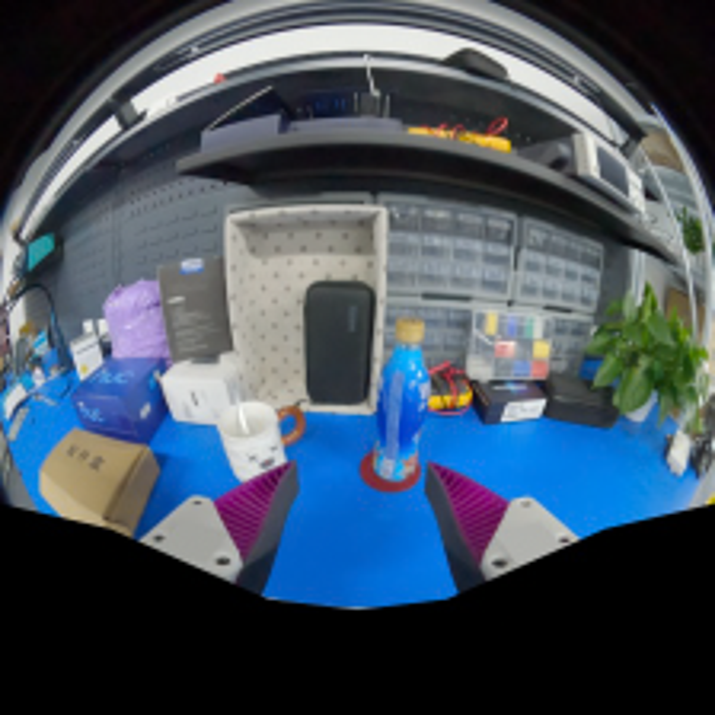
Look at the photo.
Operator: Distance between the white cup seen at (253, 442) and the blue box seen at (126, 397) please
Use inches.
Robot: 13.2 inches
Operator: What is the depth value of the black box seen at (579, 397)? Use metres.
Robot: 0.541 metres
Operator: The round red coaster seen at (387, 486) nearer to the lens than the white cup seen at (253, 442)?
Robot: No
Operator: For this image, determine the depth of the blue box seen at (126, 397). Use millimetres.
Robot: 423 millimetres
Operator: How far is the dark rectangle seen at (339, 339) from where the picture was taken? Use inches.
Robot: 22.6 inches
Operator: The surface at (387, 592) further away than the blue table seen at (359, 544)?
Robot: No
